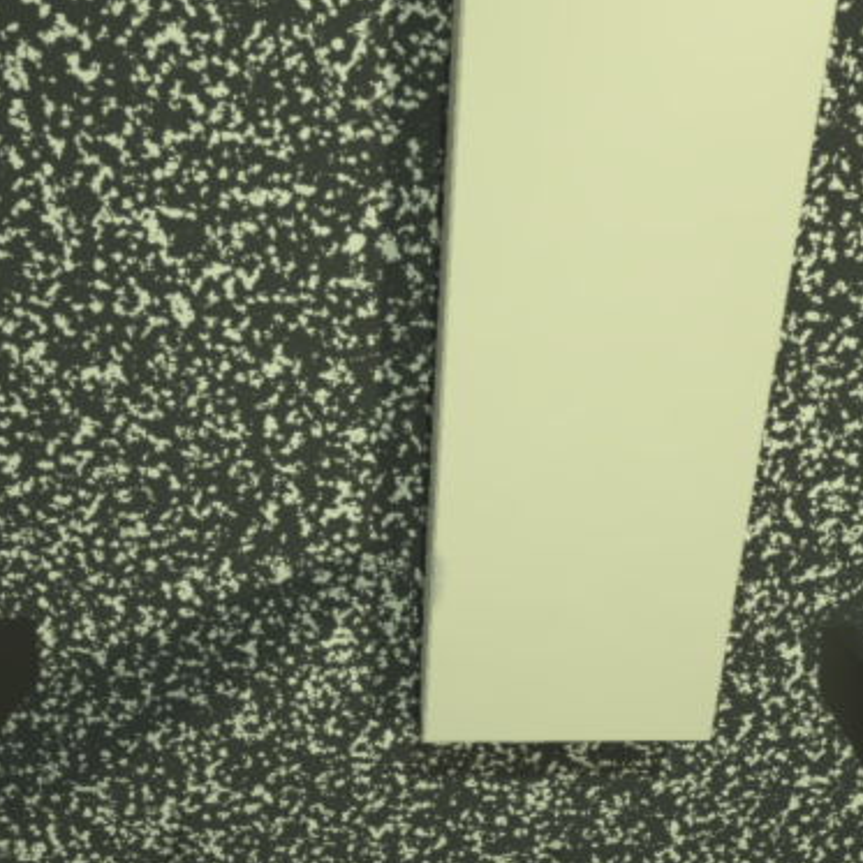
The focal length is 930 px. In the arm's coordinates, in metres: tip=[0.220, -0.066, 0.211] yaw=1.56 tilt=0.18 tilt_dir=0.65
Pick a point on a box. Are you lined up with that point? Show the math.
Box: pixel (609, 318)
Spot straight below the gripper: (414, 377)
Offset right in the image ≈ 0.041 m
Offset up in the image ≈ 0.020 m
Image right, in the arm's axes = (cos(yaw), sin(yaw)) = (cos(1.56), sin(1.56)) = (0.011, 1.000)
Image up, in the arm's axes = (-sin(yaw), cos(yaw)) = (-1.000, 0.011)
Move = offset right × image right + offset up × image up = 0.041 × (0.011, 1.000) + 0.020 × (-1.000, 0.011) = (-0.020, 0.041) m
New position = tip + move = (0.220, -0.066) + (-0.020, 0.041) = (0.200, -0.025) m
Length of the move = √((-0.020)² + 0.041²) = 0.046 m
Lined up (within 0.02 m)? 0.046 ≥ 0.02, so no
